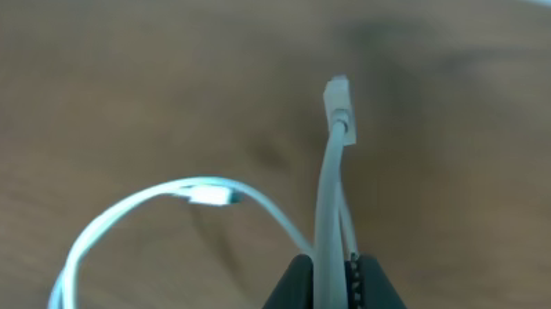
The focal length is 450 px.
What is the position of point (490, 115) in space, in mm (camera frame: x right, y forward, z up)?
(173, 340, 31)

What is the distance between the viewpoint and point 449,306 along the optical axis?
0.291m

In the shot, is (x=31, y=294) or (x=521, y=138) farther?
(x=521, y=138)

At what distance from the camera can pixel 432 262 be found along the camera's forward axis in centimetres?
30.2

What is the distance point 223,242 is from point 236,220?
0.67 inches

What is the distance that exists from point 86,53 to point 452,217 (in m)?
0.310

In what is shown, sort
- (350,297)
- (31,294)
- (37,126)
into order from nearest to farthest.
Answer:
(350,297), (31,294), (37,126)

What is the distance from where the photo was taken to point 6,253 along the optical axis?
1.048 ft

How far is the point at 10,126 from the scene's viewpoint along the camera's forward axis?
35.3cm

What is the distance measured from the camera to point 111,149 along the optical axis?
1.124 ft

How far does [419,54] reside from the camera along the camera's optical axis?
0.363m

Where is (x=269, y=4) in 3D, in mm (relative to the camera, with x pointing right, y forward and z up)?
(-4, 386, 131)

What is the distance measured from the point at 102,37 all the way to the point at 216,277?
0.215 m

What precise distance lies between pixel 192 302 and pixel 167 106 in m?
0.144

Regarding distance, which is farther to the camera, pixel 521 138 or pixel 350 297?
pixel 521 138

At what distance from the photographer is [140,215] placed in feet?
1.064

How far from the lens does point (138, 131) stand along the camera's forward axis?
13.65 inches

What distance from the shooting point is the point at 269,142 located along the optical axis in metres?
0.340

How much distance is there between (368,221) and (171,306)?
139 mm

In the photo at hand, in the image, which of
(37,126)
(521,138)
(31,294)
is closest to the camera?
(31,294)

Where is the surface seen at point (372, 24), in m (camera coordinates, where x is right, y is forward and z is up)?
(0.084, 0.376, 0.113)

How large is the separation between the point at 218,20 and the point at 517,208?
0.281 m

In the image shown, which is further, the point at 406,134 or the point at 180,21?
the point at 180,21
